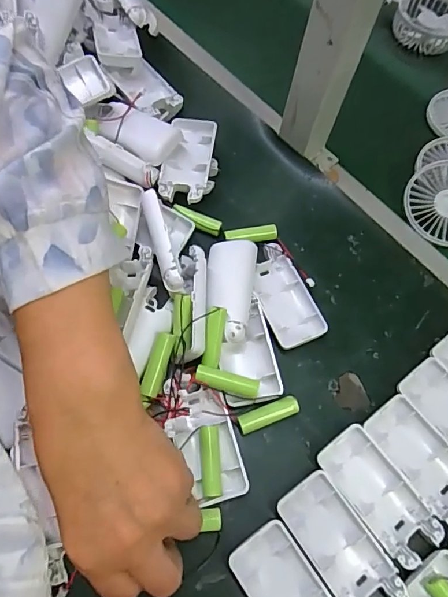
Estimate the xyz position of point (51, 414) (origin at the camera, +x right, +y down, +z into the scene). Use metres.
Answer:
(-0.096, 0.064, 0.237)

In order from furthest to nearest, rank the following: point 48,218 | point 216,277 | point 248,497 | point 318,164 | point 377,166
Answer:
1. point 377,166
2. point 318,164
3. point 216,277
4. point 248,497
5. point 48,218

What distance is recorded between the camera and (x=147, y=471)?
0.804 feet

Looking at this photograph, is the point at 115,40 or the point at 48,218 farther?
the point at 115,40

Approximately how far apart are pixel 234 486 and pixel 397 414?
144mm

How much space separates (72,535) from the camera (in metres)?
0.235

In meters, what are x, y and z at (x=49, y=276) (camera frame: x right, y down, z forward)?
(-0.096, -0.012, 0.234)

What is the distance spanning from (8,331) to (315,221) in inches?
11.59

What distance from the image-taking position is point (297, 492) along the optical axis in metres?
0.322

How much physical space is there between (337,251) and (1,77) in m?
0.306

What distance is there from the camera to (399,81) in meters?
0.530

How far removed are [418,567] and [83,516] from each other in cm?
23.1

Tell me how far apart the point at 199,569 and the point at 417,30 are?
64.5cm

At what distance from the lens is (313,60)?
37.4 cm

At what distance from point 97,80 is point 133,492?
35.6 cm

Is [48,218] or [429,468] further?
[429,468]

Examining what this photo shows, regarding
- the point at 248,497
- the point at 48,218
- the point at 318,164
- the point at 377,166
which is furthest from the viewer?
the point at 377,166

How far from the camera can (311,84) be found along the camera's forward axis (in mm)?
393

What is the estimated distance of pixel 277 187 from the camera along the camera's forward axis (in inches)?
17.34

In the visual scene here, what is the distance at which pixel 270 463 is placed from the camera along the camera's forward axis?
0.335 metres

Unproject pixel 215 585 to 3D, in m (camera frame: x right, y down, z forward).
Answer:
(-0.006, 0.199, 0.301)

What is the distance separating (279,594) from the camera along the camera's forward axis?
29.9cm

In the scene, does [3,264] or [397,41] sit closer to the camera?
[3,264]
